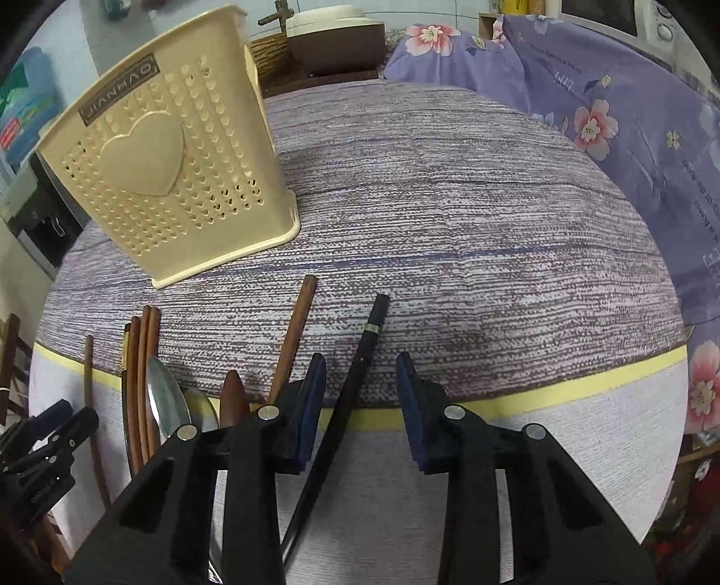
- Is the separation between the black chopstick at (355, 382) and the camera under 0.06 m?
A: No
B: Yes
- A
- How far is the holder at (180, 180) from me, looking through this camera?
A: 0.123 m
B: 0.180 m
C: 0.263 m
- A
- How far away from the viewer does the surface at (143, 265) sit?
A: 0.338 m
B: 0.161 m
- B
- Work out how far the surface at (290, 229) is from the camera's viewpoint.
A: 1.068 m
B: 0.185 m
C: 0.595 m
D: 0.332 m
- B
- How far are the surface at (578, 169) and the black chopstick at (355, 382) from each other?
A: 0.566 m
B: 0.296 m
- B
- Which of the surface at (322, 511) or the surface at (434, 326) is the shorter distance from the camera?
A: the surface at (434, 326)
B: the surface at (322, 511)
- B
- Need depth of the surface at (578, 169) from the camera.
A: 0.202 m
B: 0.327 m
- A
